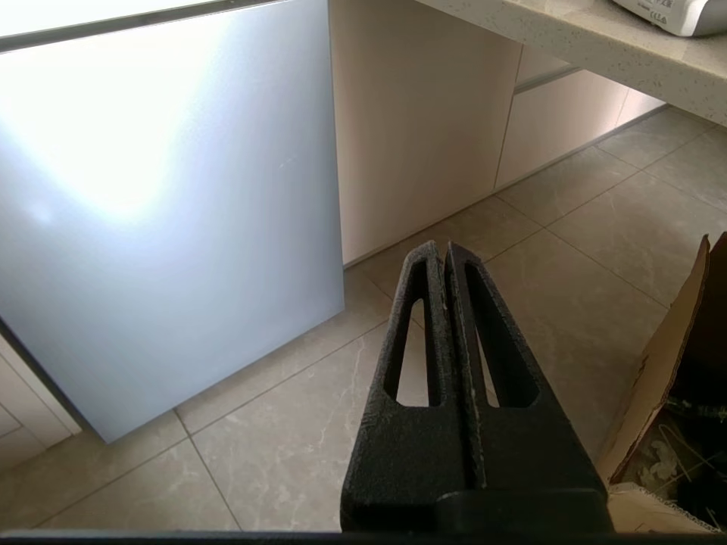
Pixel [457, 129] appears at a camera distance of 1272 mm.
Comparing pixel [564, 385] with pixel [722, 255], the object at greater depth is pixel [564, 385].
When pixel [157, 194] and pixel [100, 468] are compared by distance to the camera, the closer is pixel [157, 194].
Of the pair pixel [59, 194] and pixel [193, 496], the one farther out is pixel [193, 496].
